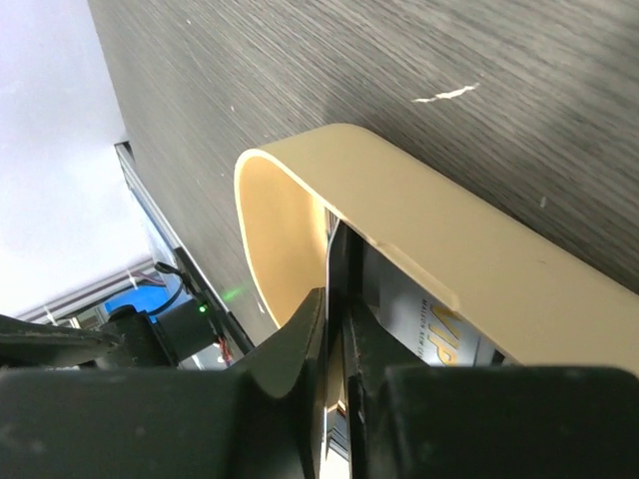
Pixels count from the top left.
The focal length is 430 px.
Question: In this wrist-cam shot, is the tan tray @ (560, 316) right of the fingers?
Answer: yes

